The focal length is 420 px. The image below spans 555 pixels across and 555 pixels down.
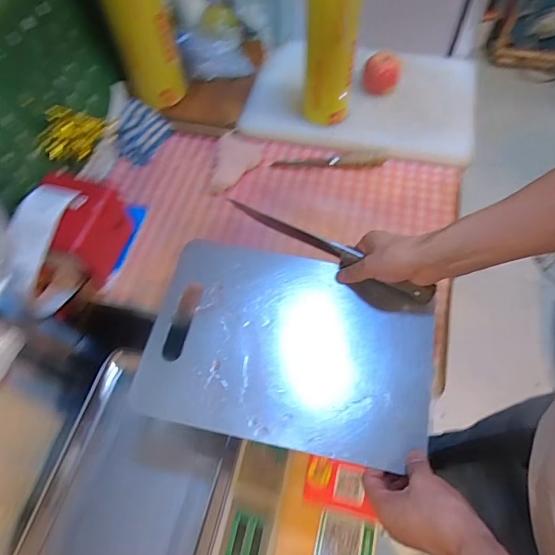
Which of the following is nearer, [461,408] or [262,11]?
[262,11]

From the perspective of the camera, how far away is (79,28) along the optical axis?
721mm

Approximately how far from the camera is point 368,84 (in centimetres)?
85.0

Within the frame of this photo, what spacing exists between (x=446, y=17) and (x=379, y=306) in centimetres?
84.9

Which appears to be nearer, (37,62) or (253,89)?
(37,62)

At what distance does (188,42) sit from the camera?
83.3cm

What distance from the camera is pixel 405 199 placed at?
753 mm

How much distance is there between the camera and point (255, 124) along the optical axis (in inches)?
33.89

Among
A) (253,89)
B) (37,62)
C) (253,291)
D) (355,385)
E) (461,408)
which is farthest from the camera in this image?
(461,408)

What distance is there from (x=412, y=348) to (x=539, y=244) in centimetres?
17.8

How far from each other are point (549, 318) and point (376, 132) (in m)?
1.052

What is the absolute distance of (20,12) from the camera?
0.590 meters

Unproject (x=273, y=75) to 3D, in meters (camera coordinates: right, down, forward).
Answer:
(-0.008, -0.437, 0.916)

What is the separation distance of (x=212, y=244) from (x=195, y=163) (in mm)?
305

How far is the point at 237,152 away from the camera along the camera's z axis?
32.43 inches

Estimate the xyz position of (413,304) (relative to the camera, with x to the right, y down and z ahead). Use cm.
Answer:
(17.3, 3.5, 53.9)

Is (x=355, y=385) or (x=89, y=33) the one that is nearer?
(x=355, y=385)

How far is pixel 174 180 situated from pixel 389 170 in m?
0.403

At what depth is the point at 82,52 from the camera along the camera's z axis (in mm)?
741

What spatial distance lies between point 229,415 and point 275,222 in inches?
10.04

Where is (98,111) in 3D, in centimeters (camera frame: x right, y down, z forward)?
(-31.8, -29.4, 75.5)

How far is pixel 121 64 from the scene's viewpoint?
789 millimetres

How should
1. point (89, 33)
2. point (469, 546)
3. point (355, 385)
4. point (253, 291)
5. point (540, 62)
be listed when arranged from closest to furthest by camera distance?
1. point (469, 546)
2. point (355, 385)
3. point (253, 291)
4. point (89, 33)
5. point (540, 62)
